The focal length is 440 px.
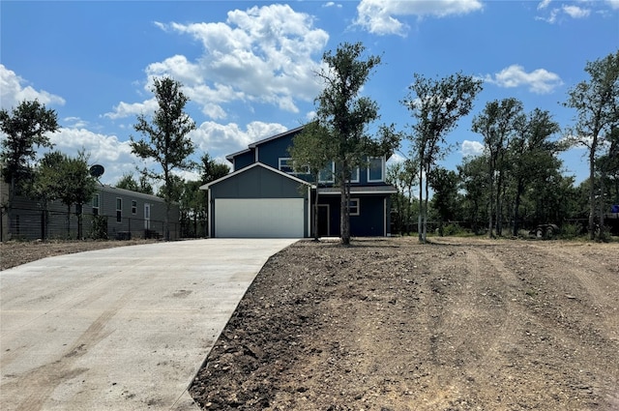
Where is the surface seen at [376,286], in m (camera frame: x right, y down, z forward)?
(1.13, 1.37, 7.40)

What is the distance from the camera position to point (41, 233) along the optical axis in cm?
2136

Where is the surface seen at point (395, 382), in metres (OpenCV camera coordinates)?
(0.87, 1.81, 4.48)

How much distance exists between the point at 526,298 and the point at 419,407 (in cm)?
384

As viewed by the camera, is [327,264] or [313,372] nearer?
[313,372]

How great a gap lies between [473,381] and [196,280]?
5.24 meters

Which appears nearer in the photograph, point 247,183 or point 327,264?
point 327,264

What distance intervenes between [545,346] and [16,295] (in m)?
8.27

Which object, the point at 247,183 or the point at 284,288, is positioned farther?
the point at 247,183

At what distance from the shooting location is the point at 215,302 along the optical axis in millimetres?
6750

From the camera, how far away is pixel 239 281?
7.86 meters

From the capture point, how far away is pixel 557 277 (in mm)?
8188

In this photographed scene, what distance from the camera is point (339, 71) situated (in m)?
15.4

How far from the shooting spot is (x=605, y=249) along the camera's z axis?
14.0 metres

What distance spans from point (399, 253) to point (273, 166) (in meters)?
15.5

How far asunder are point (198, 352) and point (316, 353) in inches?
54.9

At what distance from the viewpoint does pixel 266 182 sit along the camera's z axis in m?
22.2

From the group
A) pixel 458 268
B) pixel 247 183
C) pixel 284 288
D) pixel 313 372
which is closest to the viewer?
pixel 313 372

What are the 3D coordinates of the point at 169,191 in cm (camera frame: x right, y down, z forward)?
(-691, -67, 2169)

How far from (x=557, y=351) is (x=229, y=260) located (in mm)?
6923

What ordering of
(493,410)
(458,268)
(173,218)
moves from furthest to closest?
1. (173,218)
2. (458,268)
3. (493,410)

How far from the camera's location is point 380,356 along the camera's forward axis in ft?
16.5

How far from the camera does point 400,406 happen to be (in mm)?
4043
